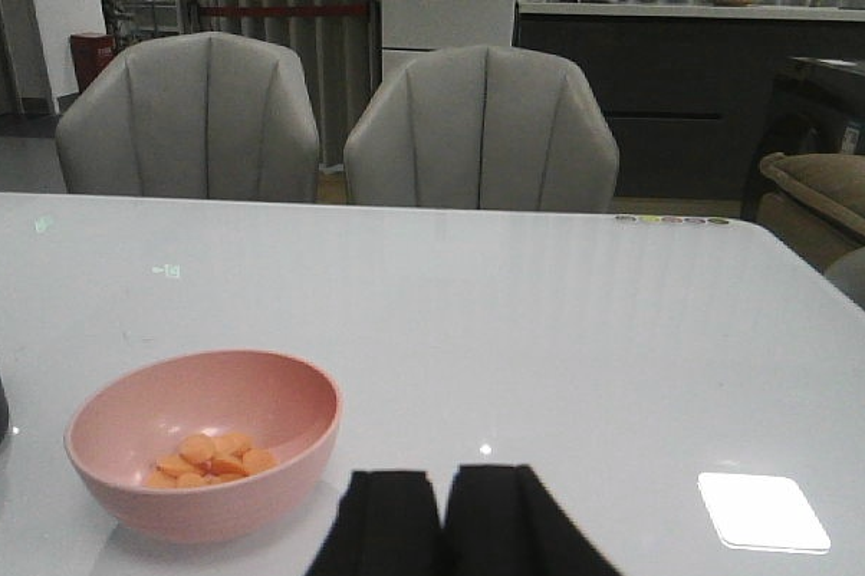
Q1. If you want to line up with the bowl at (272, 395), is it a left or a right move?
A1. Left

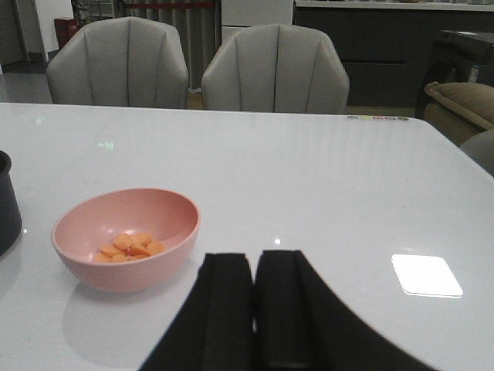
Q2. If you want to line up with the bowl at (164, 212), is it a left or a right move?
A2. Left

